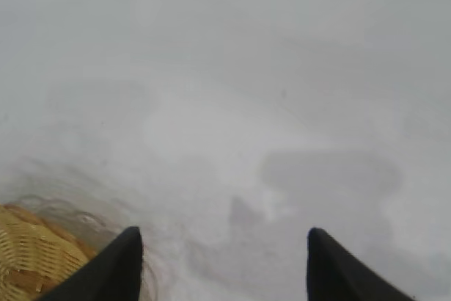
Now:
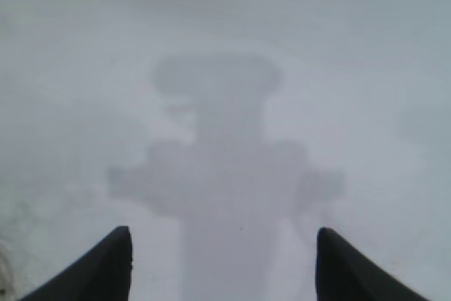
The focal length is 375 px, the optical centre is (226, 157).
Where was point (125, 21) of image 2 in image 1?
[297, 67]
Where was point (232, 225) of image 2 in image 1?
hidden
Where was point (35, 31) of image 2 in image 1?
[214, 73]
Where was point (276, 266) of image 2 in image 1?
out of view
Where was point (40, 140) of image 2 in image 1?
[200, 170]
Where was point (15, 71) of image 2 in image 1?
[190, 106]
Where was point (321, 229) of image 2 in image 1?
on the gripper
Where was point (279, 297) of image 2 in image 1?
out of view
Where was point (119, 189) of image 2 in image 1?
[266, 230]
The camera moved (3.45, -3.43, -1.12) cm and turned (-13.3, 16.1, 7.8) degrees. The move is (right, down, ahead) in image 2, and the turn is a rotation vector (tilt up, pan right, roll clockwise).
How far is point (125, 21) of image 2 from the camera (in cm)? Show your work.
Match in image 1: (297, 67)
Lens distortion: small
With the camera's turn undone = (297, 67) rotated by (13.3, -16.1, -7.8) degrees = (172, -34)
Parallax in y = -34 - 21 = -55 px
Pixels from centre = -34 - 157 = -191 px
Depth = (focal length * move down - pixels from centre * move ahead) / parallax = (375 * (-3.43) - (-191) * (-1.12)) / (-55) = (-1286.25 - 213.92) / (-55) = -1500.17 / (-55) = 27.3 cm
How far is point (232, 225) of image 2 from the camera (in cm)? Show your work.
Match in image 1: hidden, so can't triangulate
Estimated depth: about 28.5 cm
